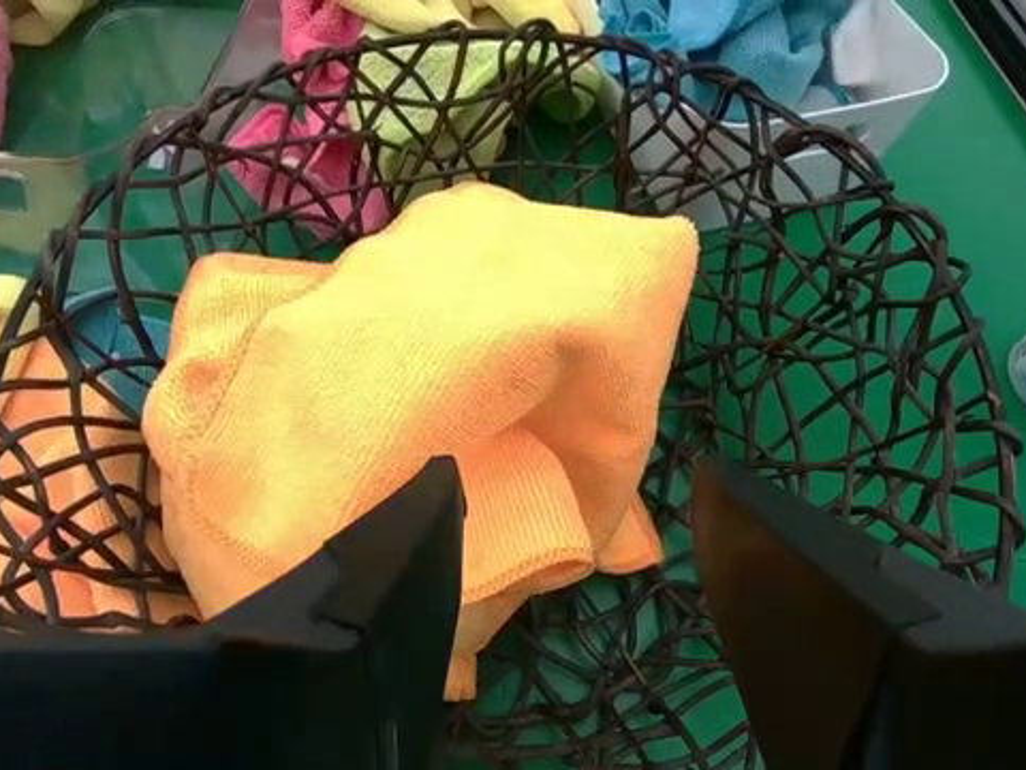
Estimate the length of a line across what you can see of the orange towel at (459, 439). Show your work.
True size ≈ 15.5 cm
Edge pixels: (148, 401), (645, 462)
Apparent size = √((645 - 148)² + (462 - 401)²) = 501 px
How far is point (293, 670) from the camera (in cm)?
4.5
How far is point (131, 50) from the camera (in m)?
0.44
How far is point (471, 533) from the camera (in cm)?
18.9
